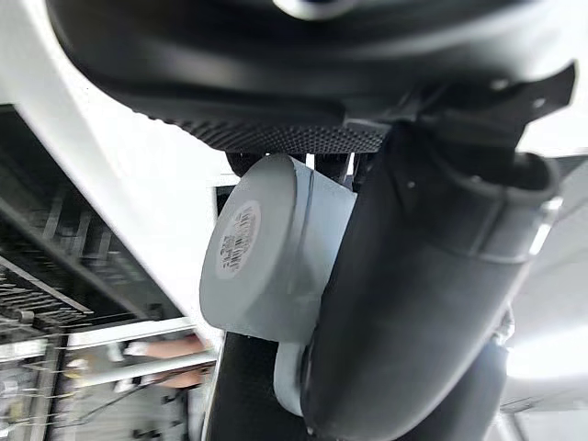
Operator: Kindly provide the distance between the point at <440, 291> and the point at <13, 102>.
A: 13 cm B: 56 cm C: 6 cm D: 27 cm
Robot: D
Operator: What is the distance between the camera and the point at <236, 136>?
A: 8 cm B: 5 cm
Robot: A
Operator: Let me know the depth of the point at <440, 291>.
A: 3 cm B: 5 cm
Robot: B
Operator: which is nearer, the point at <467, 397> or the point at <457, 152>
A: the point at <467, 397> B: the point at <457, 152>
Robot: B
